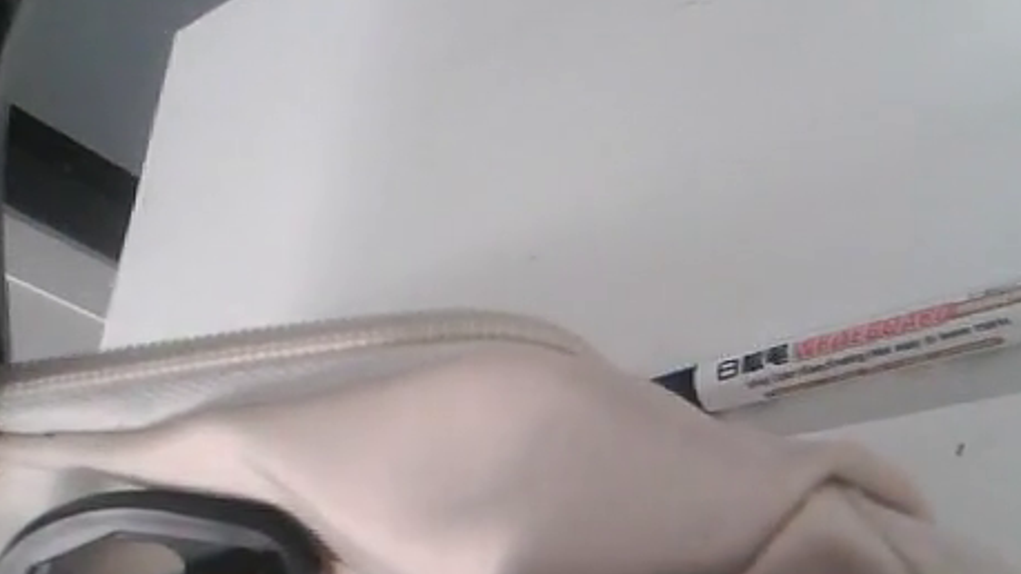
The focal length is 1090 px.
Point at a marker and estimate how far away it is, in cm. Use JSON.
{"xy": [999, 317], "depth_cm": 26.3}
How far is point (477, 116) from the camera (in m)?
0.458
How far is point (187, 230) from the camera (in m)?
0.585
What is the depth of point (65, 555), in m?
0.148
